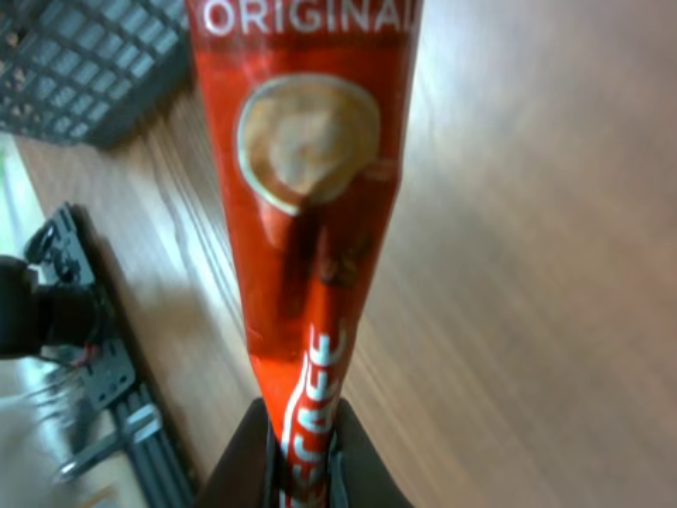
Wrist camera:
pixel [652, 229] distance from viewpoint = 33.0cm
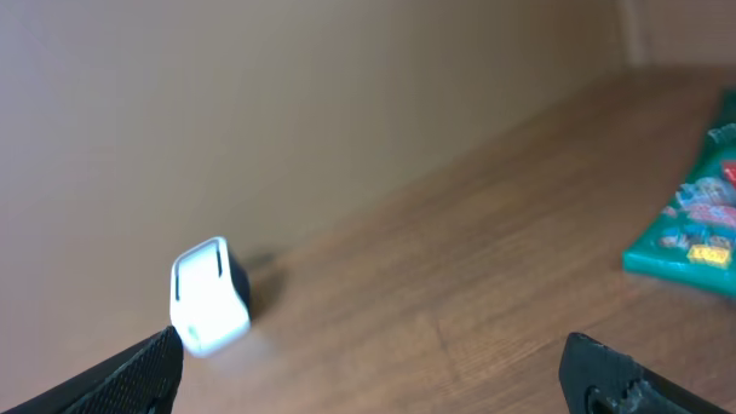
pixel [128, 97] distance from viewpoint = 52.9cm
